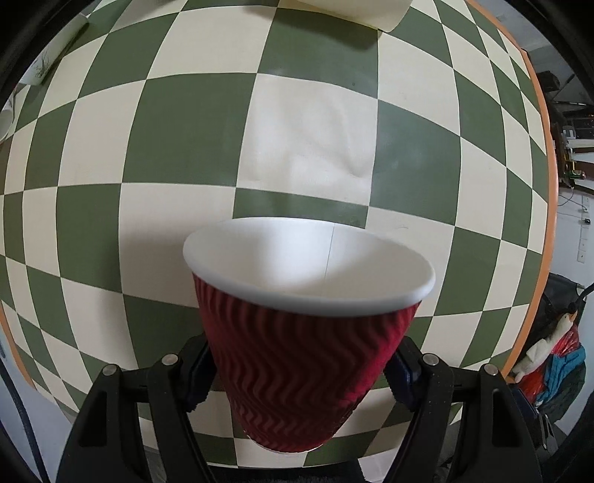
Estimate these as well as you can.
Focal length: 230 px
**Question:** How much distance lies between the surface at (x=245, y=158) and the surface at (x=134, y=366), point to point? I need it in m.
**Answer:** 0.167

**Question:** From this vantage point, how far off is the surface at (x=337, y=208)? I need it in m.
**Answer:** 0.122

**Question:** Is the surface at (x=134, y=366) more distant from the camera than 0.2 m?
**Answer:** no

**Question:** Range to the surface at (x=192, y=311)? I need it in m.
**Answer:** 0.123

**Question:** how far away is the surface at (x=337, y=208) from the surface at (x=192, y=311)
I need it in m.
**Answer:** 0.104

